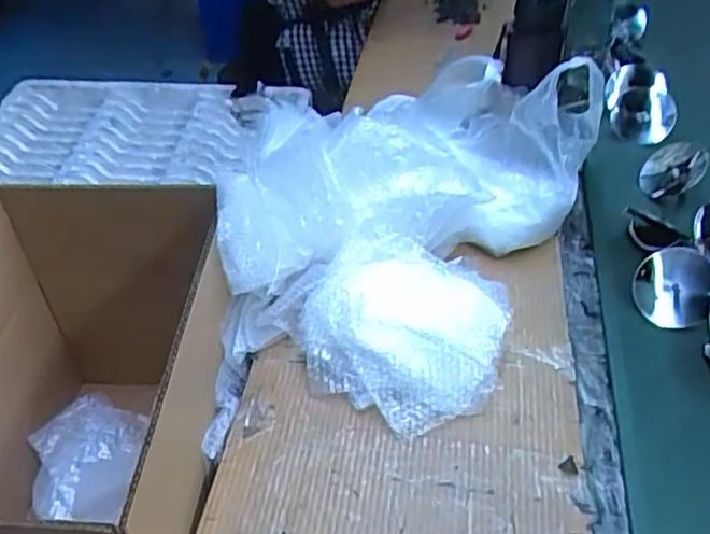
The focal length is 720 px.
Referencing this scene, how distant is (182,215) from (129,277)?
14.2 centimetres

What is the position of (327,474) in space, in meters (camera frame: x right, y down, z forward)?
(-0.024, 0.184, 0.639)

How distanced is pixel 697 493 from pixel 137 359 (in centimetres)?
66.2

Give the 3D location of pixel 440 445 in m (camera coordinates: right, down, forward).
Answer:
(0.078, 0.161, 0.651)

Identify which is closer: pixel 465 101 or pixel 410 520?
pixel 410 520

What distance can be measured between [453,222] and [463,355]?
152 mm

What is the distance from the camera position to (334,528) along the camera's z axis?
60.2cm

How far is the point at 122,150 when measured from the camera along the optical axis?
1.188 metres

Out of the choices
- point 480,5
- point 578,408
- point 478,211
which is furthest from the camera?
point 480,5

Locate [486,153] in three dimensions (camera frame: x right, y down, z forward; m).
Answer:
(0.150, -0.130, 0.819)

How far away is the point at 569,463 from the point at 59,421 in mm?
577

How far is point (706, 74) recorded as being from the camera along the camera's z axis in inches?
42.72

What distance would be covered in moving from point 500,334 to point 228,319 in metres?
0.269

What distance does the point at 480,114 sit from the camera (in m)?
0.838

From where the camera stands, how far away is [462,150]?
2.747 ft

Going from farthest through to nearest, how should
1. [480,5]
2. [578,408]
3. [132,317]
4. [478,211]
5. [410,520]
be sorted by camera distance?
[480,5] > [132,317] > [478,211] > [578,408] > [410,520]

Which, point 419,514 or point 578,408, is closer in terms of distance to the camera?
point 419,514

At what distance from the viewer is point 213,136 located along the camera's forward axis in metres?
1.178

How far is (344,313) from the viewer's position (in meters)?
0.695

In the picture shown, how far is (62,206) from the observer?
0.786 meters

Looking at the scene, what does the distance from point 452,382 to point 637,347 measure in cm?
20.1

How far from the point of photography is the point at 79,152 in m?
1.149

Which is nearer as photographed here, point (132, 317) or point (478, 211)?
point (478, 211)
